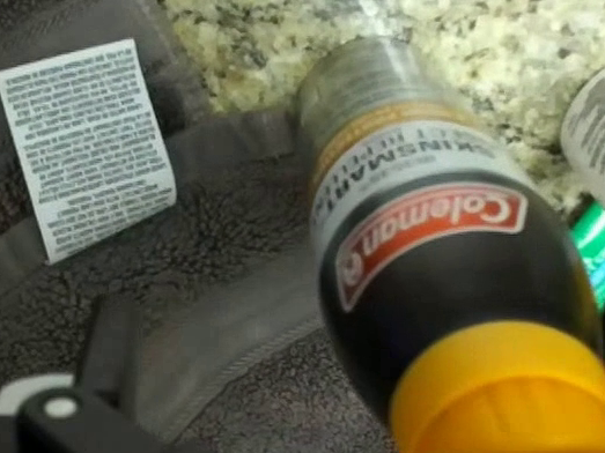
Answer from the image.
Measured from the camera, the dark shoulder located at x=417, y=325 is 14cm away.
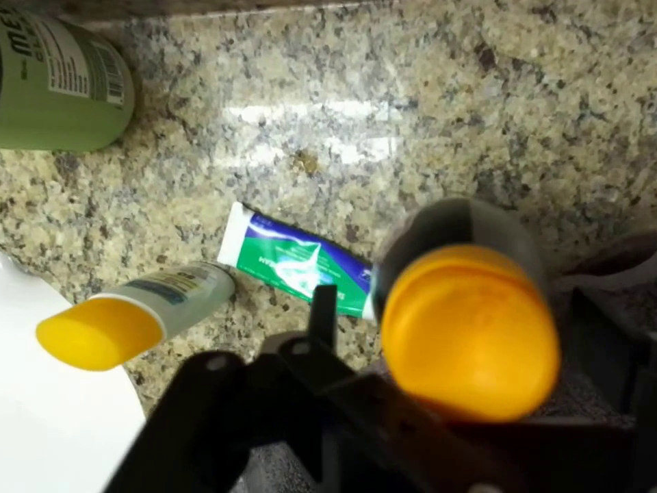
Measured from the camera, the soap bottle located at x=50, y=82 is 23cm away.
